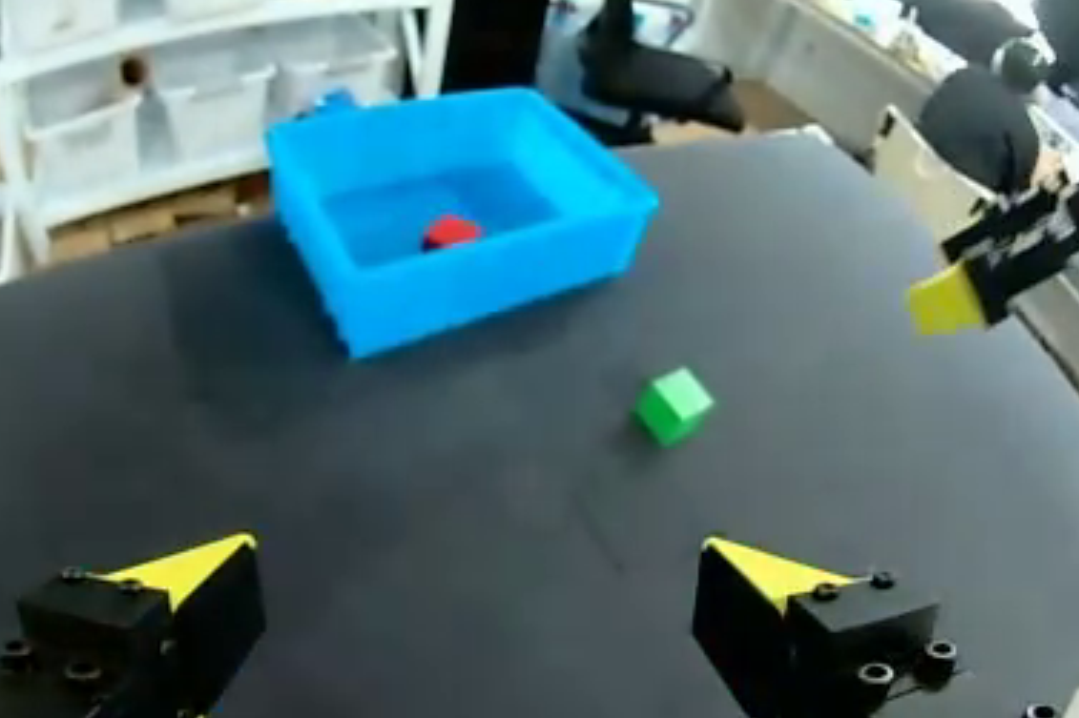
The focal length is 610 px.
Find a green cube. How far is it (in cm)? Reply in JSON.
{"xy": [679, 401], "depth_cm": 33.6}
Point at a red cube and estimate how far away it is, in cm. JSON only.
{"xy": [447, 227], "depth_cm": 40.1}
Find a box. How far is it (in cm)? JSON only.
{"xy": [482, 284], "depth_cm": 36.6}
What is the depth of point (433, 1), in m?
1.372
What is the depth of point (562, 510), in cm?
30.9
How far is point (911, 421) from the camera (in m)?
0.397
